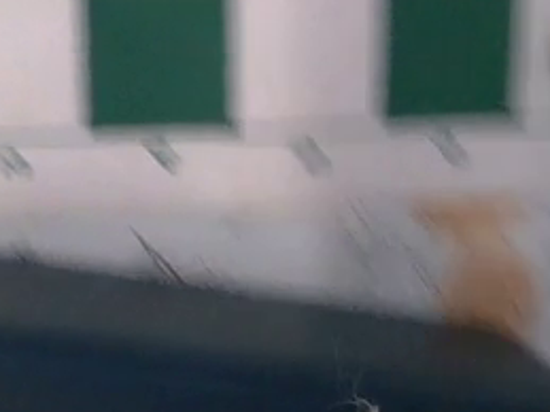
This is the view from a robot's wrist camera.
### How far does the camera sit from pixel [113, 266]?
~22.9cm

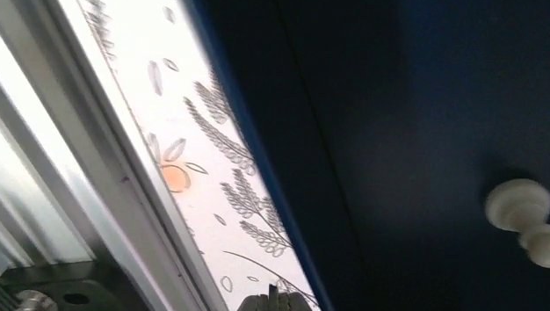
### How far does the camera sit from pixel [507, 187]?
~10.0cm

